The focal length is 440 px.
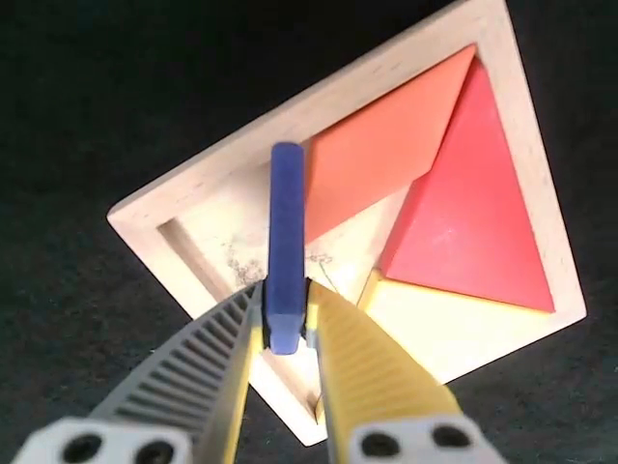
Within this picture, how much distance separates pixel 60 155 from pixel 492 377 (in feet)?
0.578

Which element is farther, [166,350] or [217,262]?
[217,262]

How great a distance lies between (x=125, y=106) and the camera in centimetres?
12.0

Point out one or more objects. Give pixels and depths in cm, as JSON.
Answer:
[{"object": "red triangle", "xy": [473, 222], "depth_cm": 14.0}, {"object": "square wooden tray", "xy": [240, 157], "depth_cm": 12.6}]

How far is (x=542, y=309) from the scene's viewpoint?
160 mm

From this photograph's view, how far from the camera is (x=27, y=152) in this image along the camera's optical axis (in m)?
0.123

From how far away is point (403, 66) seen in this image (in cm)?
11.7

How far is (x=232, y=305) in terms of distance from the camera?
0.363 ft

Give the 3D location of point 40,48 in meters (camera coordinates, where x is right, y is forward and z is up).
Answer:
(-0.065, 0.111, 0.045)

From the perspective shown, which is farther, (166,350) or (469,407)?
(469,407)

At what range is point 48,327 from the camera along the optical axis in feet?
0.494

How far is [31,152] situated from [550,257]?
0.544 ft

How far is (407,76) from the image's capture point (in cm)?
11.8

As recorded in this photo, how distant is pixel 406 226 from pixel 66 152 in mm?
102

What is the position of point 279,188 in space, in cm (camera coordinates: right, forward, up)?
(-0.5, 11.6, 1.0)

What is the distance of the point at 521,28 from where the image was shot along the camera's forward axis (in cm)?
11.9

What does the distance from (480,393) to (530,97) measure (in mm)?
121

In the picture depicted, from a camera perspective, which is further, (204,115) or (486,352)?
(486,352)
